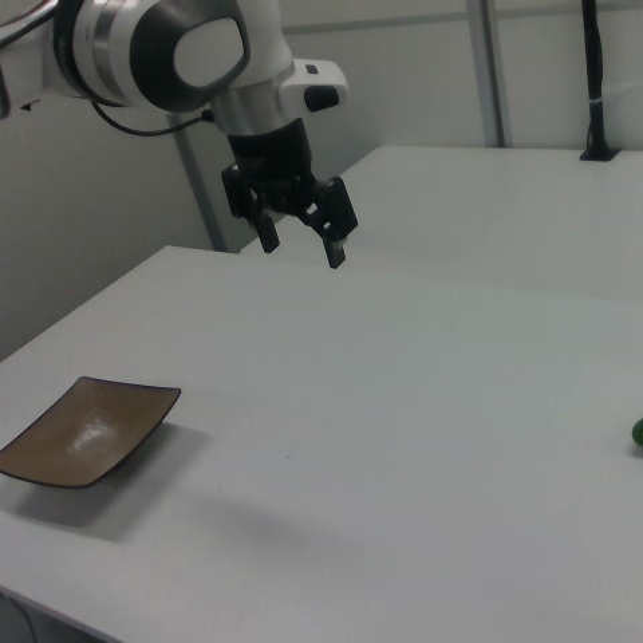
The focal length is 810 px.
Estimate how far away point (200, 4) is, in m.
0.65
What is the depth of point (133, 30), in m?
0.62
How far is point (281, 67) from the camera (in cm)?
74.0
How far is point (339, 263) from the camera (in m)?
0.86
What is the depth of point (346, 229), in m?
0.83
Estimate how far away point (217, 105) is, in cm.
74.7
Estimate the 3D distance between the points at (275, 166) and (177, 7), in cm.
18.6
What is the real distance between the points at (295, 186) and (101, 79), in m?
0.21
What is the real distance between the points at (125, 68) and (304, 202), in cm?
23.5
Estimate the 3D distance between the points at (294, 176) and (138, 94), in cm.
18.6
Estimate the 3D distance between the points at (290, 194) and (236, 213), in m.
0.10
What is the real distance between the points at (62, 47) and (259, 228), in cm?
27.9
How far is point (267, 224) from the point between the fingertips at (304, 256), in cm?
5.5
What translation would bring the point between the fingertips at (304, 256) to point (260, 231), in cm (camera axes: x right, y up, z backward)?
-4.7, 2.7, 0.7
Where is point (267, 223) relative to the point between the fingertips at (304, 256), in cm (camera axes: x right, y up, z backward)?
-4.1, 3.7, 0.0
